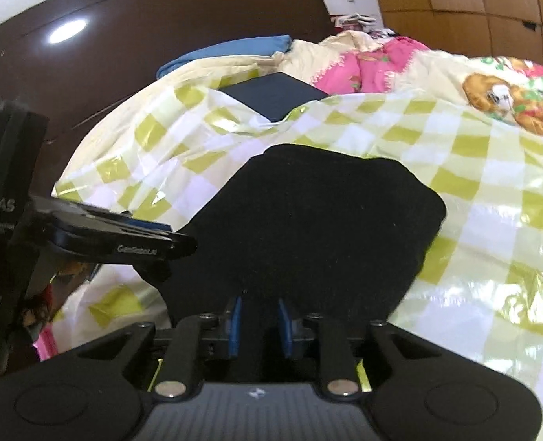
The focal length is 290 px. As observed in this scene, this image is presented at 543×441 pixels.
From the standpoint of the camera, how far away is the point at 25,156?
0.10 m

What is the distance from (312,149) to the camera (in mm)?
306

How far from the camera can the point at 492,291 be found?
18.4cm

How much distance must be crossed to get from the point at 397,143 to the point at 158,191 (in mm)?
359

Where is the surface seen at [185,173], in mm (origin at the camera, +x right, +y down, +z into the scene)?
(-127, -71, 422)

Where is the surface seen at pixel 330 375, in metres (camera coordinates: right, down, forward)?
(0.014, 0.036, 0.061)

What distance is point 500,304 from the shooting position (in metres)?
0.17

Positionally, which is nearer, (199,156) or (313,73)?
(199,156)

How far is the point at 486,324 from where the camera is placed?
167 mm

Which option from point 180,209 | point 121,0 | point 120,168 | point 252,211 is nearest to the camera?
point 252,211

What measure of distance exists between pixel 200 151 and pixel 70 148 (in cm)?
42.8

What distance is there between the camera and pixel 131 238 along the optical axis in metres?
0.16

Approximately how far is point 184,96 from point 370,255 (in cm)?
48.1

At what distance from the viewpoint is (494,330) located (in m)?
0.16

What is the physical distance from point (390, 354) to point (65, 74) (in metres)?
0.86

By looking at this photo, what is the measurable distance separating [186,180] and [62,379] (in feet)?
1.26

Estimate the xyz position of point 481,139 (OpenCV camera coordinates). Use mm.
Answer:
(306, -120, 336)

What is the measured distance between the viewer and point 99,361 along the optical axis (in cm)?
5.7

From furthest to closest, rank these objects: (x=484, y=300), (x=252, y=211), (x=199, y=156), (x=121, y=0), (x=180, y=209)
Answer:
(x=121, y=0) > (x=199, y=156) > (x=180, y=209) > (x=252, y=211) > (x=484, y=300)

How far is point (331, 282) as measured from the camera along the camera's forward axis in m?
0.20

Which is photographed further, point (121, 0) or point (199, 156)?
point (121, 0)

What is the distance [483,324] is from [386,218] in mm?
118

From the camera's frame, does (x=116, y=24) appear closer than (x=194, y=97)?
No
